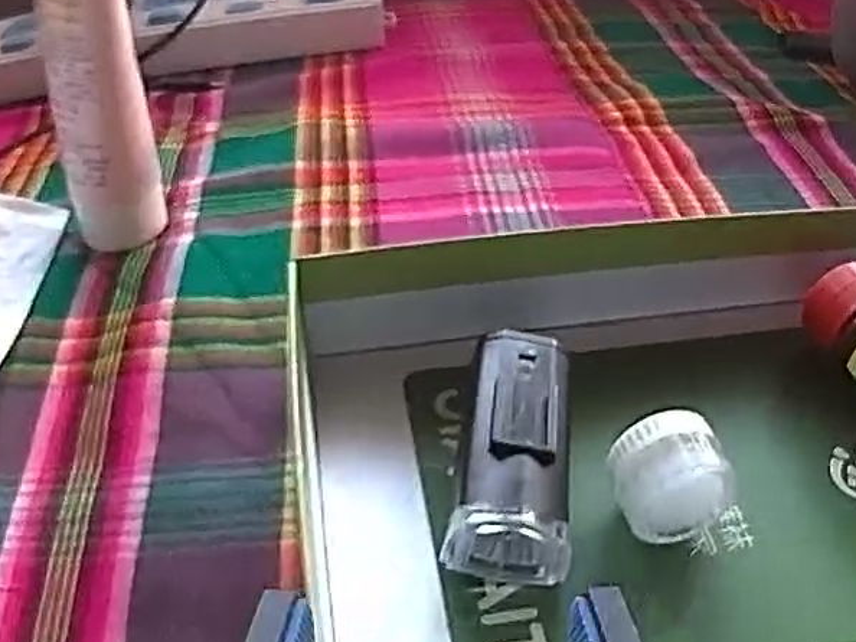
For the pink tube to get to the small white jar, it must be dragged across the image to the right.
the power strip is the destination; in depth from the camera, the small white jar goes farther
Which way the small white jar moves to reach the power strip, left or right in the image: left.
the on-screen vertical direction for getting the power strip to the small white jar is down
